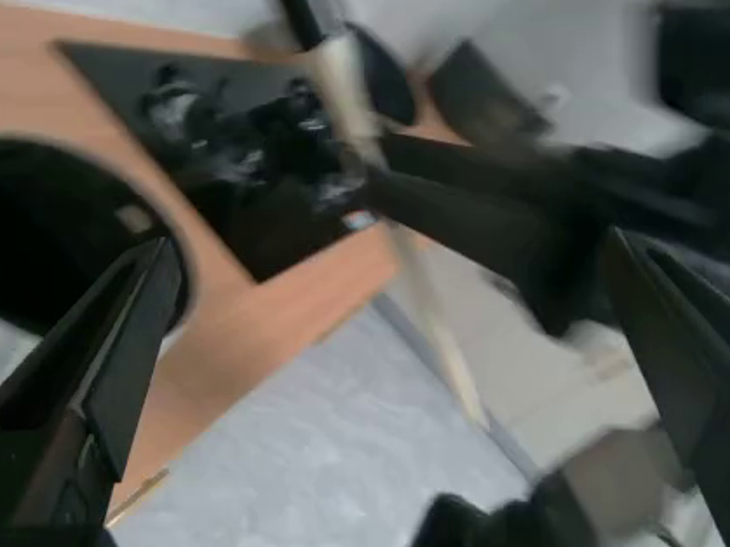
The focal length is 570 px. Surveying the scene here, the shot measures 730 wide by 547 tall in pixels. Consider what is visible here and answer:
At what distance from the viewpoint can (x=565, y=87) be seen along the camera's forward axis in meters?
2.077

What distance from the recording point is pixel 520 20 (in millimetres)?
2083

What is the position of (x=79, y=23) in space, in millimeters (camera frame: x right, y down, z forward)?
(-401, -350, 786)

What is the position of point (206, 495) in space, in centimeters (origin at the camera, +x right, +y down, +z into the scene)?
(-38.2, 53.5, 135.2)

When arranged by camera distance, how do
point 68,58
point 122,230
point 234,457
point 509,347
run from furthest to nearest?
point 509,347, point 234,457, point 68,58, point 122,230

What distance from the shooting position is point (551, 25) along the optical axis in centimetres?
204.9

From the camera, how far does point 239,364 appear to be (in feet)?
2.043

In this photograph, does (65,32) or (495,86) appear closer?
(65,32)

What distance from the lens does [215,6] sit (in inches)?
36.49

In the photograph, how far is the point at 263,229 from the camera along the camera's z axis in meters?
0.821

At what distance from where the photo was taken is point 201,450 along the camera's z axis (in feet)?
4.585

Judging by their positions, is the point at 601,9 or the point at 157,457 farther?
the point at 601,9

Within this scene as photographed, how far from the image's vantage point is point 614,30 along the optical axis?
1.982m

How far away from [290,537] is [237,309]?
40.67 inches

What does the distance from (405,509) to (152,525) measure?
2.725 ft

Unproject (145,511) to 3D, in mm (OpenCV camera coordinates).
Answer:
(-480, 521, 1221)

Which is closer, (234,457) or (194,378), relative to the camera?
(194,378)

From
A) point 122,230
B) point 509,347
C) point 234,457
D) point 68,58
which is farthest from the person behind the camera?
point 509,347

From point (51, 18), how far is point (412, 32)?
113.7 centimetres

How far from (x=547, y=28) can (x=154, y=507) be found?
77.38 inches

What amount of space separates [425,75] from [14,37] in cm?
154.2

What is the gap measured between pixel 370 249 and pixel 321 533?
95.4 cm

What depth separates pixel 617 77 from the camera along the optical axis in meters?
2.007
